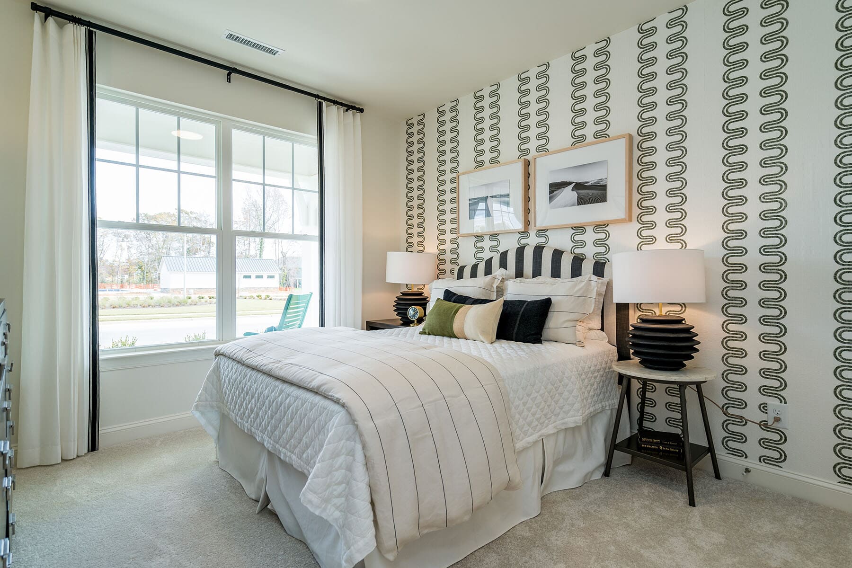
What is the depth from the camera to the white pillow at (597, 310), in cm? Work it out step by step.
Edge pixels: (598, 277), (590, 329)
Real span across the view ≈ 33.6 cm
Apparent span = √((598 − 590)² + (329 − 277)²) = 53 px
Focal length ≈ 430 px
Depth = focal length × real span / apparent span = 430 × 33.6 / 53 = 272.6 cm
